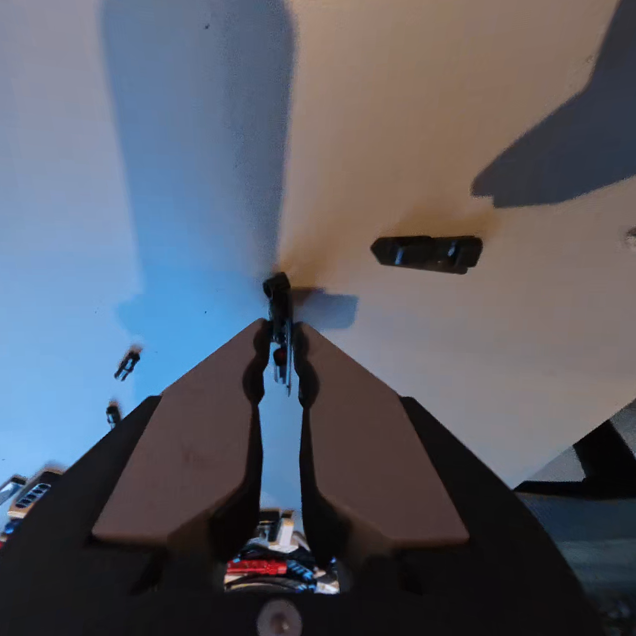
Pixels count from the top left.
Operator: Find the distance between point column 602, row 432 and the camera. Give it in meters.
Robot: 0.451
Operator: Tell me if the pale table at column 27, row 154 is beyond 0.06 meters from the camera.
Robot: yes
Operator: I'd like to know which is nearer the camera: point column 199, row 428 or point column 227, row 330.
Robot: point column 199, row 428
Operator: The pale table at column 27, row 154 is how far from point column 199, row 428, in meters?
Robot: 0.101
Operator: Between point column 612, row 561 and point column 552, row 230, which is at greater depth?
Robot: point column 612, row 561
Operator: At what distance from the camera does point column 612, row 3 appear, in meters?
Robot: 0.118
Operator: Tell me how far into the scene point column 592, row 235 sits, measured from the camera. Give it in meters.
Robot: 0.162
